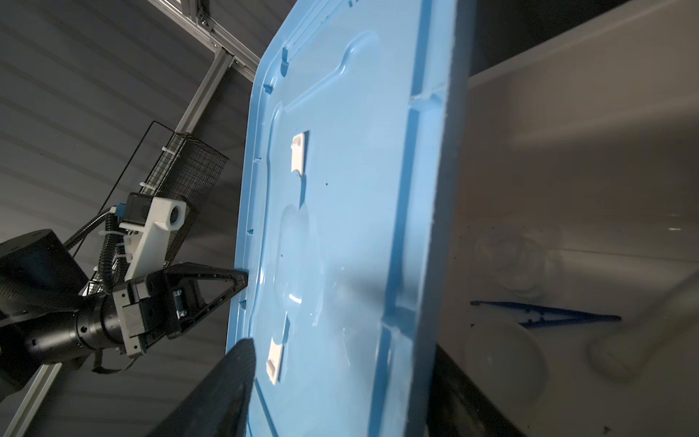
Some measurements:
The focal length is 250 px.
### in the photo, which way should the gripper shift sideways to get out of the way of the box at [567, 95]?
left

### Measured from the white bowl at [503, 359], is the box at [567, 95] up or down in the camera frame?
up

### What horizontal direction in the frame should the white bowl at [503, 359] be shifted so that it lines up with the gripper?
left

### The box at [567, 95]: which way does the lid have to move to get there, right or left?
right

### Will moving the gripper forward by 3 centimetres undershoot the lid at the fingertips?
Yes.

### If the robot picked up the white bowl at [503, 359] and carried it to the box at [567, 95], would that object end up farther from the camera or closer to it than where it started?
closer

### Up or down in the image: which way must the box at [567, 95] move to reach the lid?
down

